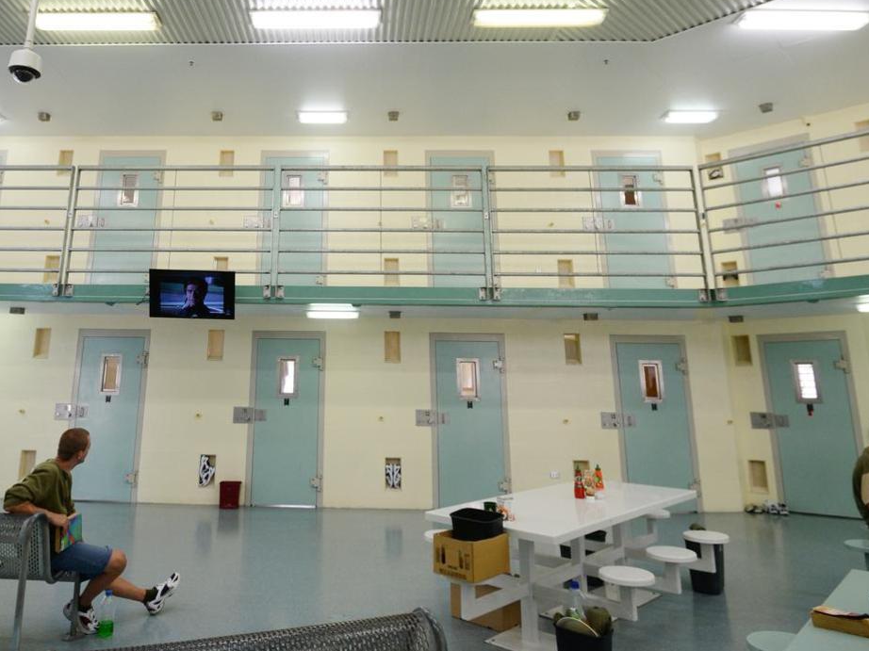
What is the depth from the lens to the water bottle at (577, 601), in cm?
289.5
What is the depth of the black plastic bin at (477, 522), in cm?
295.3
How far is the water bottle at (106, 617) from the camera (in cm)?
309.8
